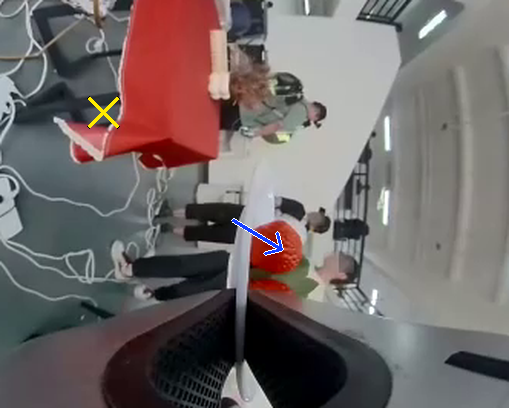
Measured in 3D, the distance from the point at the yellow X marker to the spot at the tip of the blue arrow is 1.291 meters.
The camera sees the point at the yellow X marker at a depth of 1.008 meters.
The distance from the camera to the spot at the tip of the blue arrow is 0.127 meters.
